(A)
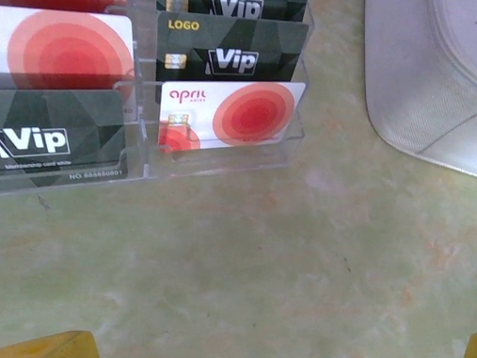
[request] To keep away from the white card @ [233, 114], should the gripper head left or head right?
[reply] right
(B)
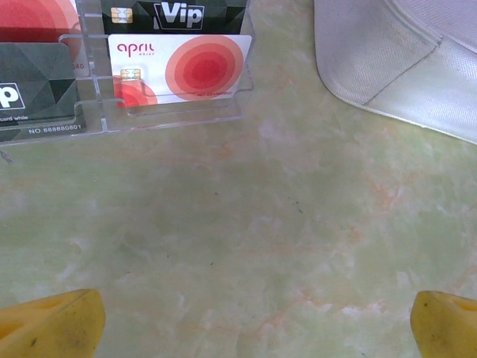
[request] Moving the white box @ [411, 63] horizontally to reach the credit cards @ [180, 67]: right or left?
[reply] left
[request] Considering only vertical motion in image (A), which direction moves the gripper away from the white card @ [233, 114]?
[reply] down
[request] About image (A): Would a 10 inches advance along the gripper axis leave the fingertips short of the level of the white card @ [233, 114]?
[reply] No.
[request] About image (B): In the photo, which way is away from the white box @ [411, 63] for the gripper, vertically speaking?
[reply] down
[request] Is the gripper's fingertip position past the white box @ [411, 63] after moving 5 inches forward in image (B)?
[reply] No.
